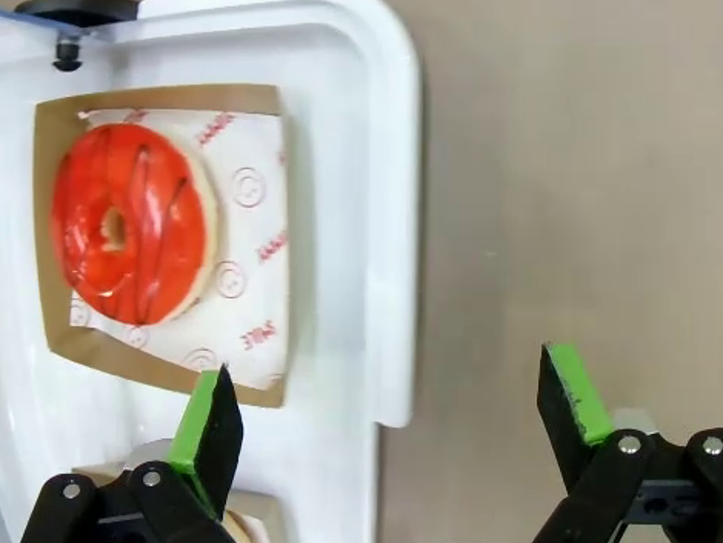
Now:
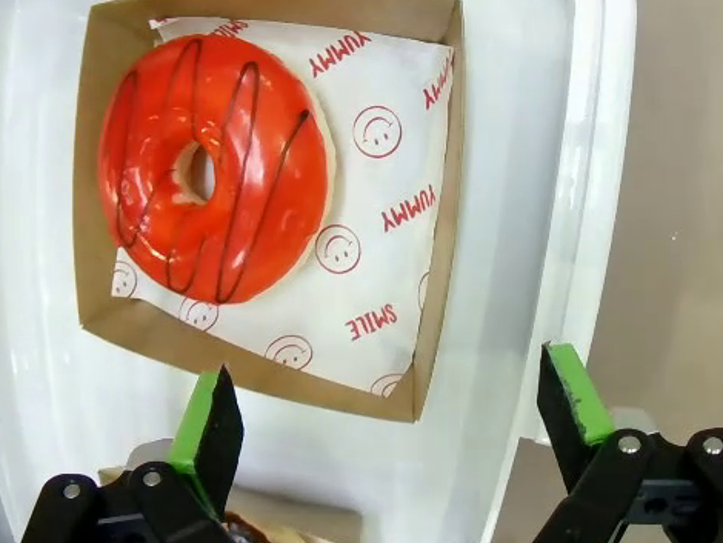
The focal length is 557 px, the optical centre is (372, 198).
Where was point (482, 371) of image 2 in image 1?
[343, 369]
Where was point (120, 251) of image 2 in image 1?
[74, 291]
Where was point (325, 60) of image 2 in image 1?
[207, 135]
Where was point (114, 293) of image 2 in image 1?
[72, 323]
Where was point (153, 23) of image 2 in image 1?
[81, 115]
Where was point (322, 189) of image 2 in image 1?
[202, 235]
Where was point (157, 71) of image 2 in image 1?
[82, 154]
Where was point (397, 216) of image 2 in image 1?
[267, 250]
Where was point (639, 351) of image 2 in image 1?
[472, 349]
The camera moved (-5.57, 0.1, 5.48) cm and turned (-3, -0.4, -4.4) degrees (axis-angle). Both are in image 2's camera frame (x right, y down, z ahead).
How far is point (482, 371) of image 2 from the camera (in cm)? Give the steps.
In image 1: (343, 369)
Lens distortion: too large to triangulate
Depth by eye: about 19.0 cm
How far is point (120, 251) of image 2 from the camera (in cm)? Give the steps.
In image 1: (74, 291)
Lens distortion: too large to triangulate
Depth by eye: about 21.8 cm
